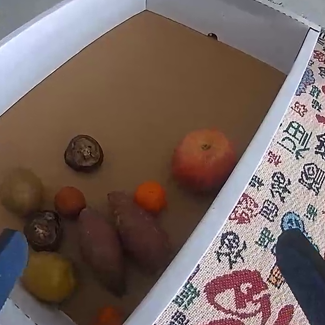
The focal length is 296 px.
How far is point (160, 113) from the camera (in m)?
0.38
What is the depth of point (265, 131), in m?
0.25
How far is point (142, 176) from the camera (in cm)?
32.6
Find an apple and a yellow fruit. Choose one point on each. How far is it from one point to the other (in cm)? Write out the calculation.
Apple: pixel (204, 159), depth ~ 28.2 cm
Yellow fruit: pixel (48, 276), depth ~ 22.2 cm
Difference in the image plane ~ 17.0 cm
Depth difference = 28.2 - 22.2 = 6.0 cm
Distance = sqrt(difference in the image plane**2 + depth difference**2) = sqrt(17.0**2 + 6.0**2) = 18.0 cm
